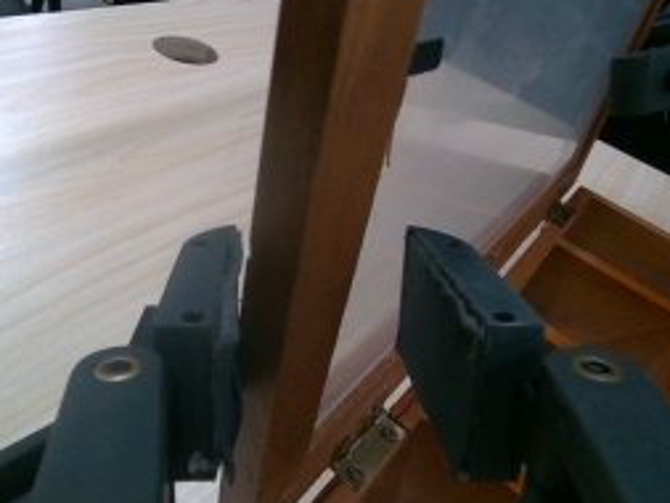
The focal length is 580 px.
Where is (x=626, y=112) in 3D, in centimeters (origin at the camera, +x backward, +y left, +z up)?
(-24.2, -11.5, 5.6)

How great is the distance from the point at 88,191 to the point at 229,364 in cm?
21.6

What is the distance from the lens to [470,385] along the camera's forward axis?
0.076 m

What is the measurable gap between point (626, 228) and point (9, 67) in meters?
0.351

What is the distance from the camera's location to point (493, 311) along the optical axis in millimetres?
76

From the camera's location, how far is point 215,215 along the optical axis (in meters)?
0.281

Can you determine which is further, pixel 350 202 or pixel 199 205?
pixel 199 205

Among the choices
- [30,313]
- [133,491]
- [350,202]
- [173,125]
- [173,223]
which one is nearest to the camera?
[133,491]

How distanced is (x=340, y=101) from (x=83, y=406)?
43 millimetres

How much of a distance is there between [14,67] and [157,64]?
0.095 m

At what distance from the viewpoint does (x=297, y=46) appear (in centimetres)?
6.0

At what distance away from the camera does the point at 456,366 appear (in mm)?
79

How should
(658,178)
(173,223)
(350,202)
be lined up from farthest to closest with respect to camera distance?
(658,178) > (173,223) > (350,202)

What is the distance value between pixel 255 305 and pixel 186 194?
0.222 meters

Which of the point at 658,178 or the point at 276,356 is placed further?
the point at 658,178

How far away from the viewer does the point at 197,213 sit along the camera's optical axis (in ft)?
0.911

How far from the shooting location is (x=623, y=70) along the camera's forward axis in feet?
0.775

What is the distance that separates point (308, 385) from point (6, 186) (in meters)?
0.223

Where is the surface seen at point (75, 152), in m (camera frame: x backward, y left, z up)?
(-0.284, 0.135, 0.052)

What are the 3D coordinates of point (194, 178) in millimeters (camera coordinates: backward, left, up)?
(-299, 75, 39)

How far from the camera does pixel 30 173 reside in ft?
0.853

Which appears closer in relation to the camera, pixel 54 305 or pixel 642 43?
pixel 54 305

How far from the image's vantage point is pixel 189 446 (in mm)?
76
